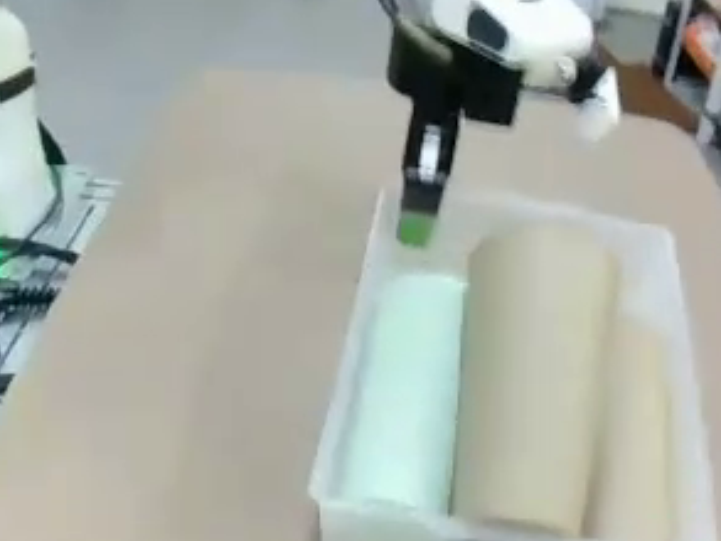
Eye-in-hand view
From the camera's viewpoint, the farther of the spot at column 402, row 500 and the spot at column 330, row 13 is the spot at column 330, row 13.
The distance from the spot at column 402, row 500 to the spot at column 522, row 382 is 8.5 centimetres.
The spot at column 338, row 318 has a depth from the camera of 65.8 centimetres.
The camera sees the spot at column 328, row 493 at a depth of 44.2 centimetres.
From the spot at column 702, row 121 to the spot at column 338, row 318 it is 283.5 centimetres.
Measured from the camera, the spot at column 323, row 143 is 87.8 centimetres away.
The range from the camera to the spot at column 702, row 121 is 311.6 centimetres.
